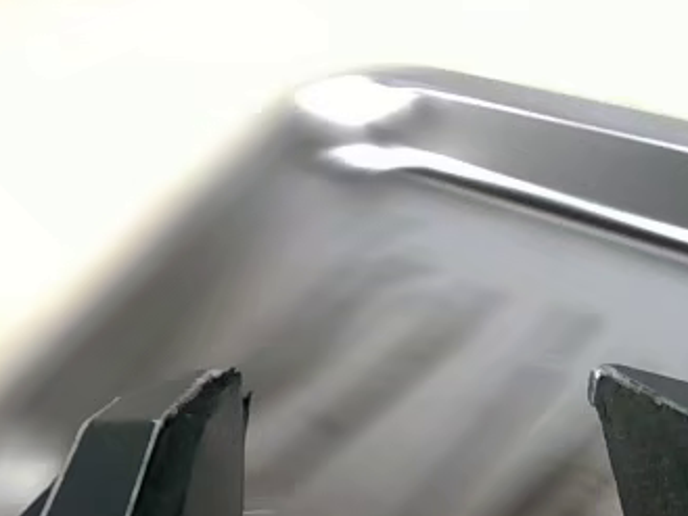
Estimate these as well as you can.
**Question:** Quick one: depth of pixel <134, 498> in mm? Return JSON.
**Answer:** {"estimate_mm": 62}

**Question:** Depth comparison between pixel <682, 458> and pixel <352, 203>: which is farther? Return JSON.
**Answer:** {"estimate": "pixel <352, 203>"}

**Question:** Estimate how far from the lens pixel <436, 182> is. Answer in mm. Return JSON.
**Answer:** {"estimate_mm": 282}

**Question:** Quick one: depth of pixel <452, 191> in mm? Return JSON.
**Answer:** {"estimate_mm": 277}

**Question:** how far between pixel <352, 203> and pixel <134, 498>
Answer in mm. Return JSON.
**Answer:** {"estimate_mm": 223}

